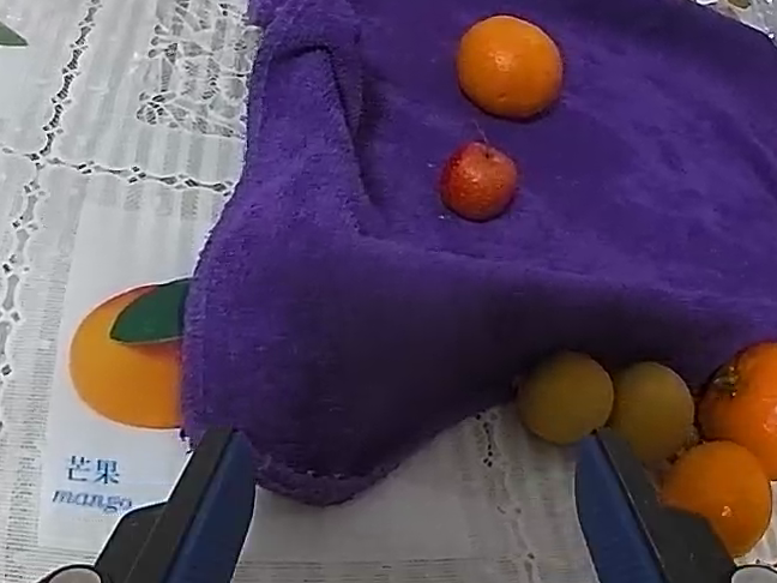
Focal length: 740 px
Prompt: If some code reports x(the large orange at column 770, row 398) < x(the small red fruit at column 476, row 182) for this photo, which way across the image, right or left, does its x-axis run?
Response: left

Prompt: Is it true or false that the large orange at column 770, row 398 lies on the side of the small red fruit at column 476, row 182 opposite the right?
Response: false

